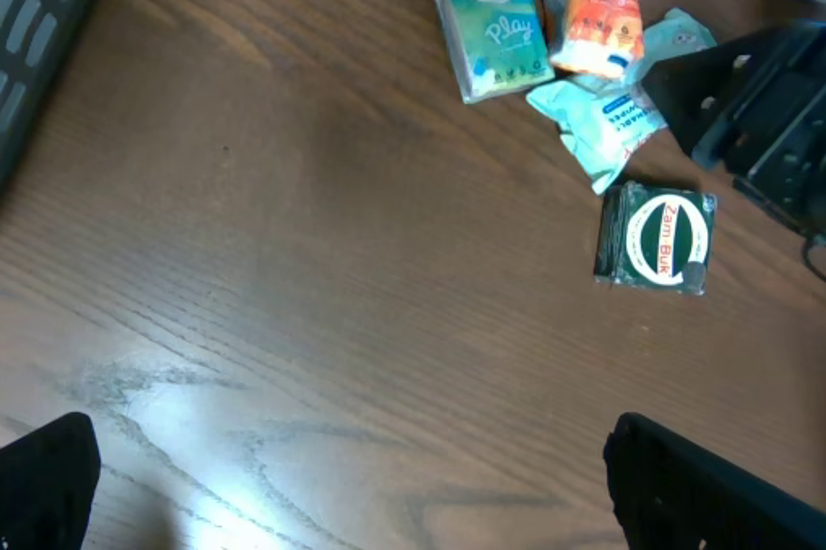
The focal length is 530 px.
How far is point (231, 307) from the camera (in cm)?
31.8
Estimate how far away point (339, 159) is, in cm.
32.3
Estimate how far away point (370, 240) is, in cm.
32.7
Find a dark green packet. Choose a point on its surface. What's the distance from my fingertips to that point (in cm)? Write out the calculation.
Where the fingertips would meet: at (343, 445), depth ≈ 9.5 cm
Dark green packet: at (656, 223), depth ≈ 32.3 cm
Forward = object depth - fingertip depth = 32.3 - 9.5 = 22.8 cm
Right of the fingertips ≈ 19.1 cm
Down from the fingertips ≈ -5.6 cm
Straight-line distance = √(forward² + right² + down²) = √(22.8² + 19.1² + (-5.6)²) = 30.3 cm
